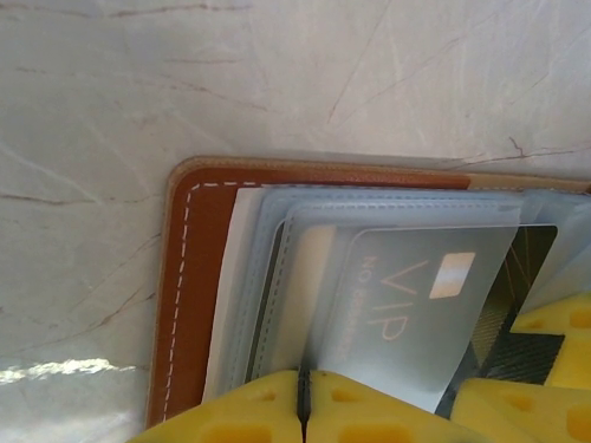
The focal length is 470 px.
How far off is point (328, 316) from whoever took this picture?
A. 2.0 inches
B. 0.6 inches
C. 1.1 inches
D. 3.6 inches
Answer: D.
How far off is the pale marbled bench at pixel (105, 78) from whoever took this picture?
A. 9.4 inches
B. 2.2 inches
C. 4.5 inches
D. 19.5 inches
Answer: B.
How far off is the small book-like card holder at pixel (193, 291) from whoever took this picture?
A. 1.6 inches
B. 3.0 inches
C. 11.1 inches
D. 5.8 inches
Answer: B.
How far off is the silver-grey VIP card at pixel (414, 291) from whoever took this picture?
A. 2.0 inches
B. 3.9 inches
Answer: B.
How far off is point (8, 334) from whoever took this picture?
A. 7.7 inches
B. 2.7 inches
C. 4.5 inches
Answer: B.
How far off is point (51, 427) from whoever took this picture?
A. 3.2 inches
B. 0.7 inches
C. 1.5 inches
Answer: A.
